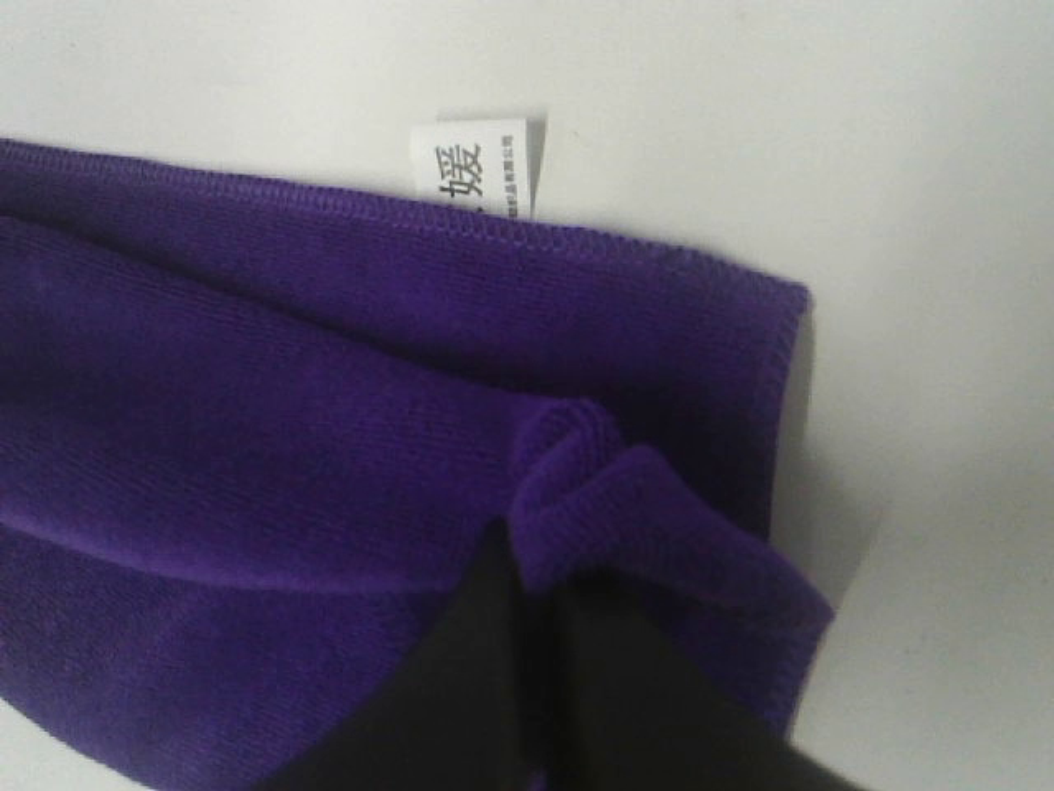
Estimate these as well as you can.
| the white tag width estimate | 1.6 cm |
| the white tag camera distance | 15.4 cm |
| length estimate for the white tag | 2.3 cm |
